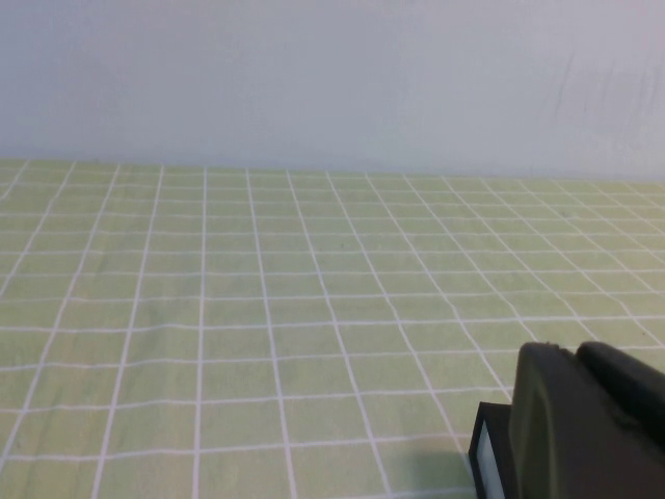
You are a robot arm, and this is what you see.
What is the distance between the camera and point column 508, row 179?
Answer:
The depth is 82.3 cm.
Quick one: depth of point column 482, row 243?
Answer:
Roughly 63.3 cm.
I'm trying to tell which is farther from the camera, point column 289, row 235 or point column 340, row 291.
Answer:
Point column 289, row 235 is farther.
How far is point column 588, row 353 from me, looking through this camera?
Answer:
About 10.6 cm from the camera.
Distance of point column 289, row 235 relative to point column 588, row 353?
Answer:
~51.8 cm
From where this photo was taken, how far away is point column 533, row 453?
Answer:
Point column 533, row 453 sits about 10.0 cm away.
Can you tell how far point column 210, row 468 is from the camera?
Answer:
34.5 cm or so.
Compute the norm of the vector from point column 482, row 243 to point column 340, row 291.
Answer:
18.6 cm or so.
